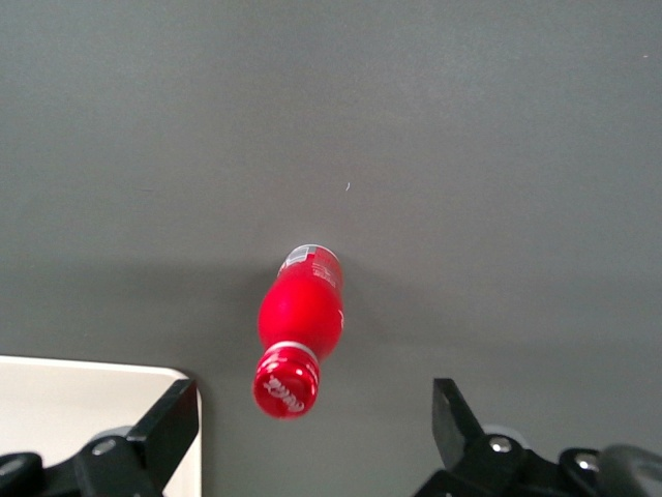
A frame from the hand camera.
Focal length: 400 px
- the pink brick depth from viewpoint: no pink brick in this image
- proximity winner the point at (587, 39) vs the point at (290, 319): the point at (290, 319)
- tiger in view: false
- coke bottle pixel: (295, 331)
